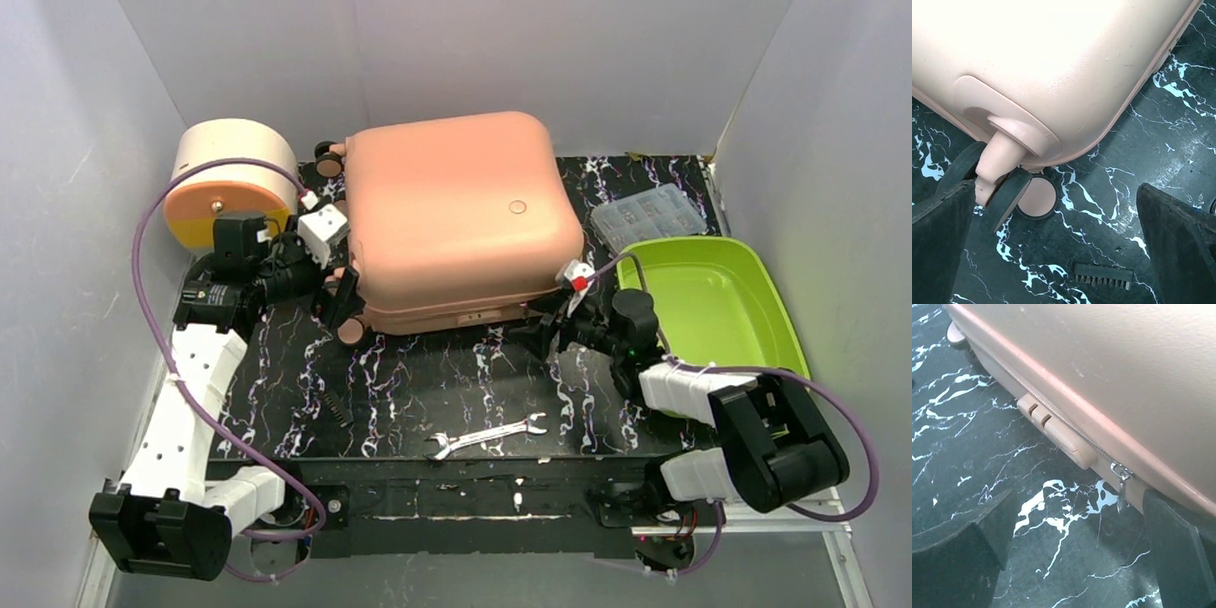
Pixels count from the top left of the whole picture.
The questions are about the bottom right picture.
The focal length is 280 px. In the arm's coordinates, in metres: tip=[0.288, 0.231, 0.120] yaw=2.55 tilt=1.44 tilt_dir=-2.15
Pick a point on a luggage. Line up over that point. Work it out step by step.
Luggage: at (1194, 380)
Where the gripper would land: (1093, 545)
Gap right in the image ~ 0.047 m
Gap up in the image ~ 0.006 m
Image right, in the arm's axes = (cos(yaw), sin(yaw)) = (cos(2.55), sin(2.55)) = (-0.830, 0.558)
Image up, in the arm's axes = (-sin(yaw), cos(yaw)) = (-0.558, -0.830)
Move = gap right * image right + gap up * image up = 0.047 * (-0.830, 0.558) + 0.006 * (-0.558, -0.830) = (-0.042, 0.021) m
New position = tip + move = (0.288, 0.231) + (-0.042, 0.021) = (0.246, 0.252) m
Length of the move = sqrt((-0.042)**2 + 0.021**2) = 0.047 m
Lined up to begin with (within 0.02 m)? 0.047 >= 0.02, so no
